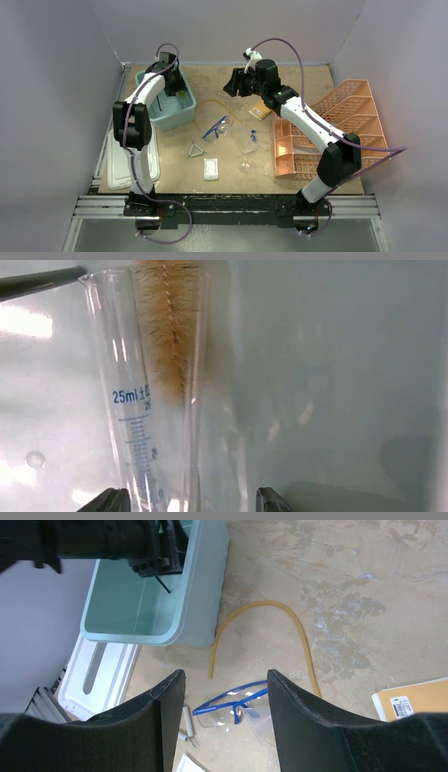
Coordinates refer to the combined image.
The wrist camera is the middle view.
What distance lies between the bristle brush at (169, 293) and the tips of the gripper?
9.1 centimetres
